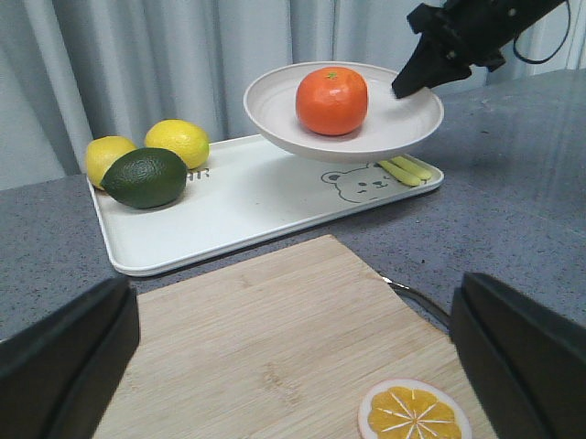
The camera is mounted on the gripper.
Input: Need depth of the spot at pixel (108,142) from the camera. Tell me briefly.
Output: The spot at pixel (108,142) is at a depth of 50.7cm.
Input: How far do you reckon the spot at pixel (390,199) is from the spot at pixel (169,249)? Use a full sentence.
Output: As the crow flies, the spot at pixel (390,199) to the spot at pixel (169,249) is 23.4cm.
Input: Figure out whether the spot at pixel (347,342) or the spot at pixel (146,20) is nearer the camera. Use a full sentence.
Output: For the spot at pixel (146,20) versus the spot at pixel (347,342), closer to the camera is the spot at pixel (347,342).
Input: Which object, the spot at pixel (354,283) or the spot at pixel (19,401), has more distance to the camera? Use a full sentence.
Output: Between the spot at pixel (354,283) and the spot at pixel (19,401), the object deeper in the scene is the spot at pixel (354,283).
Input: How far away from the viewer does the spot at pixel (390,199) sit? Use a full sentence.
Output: In camera coordinates, the spot at pixel (390,199) has a depth of 48.6cm.
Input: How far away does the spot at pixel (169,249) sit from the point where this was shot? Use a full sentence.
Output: The z-distance from the camera to the spot at pixel (169,249) is 41.3cm.
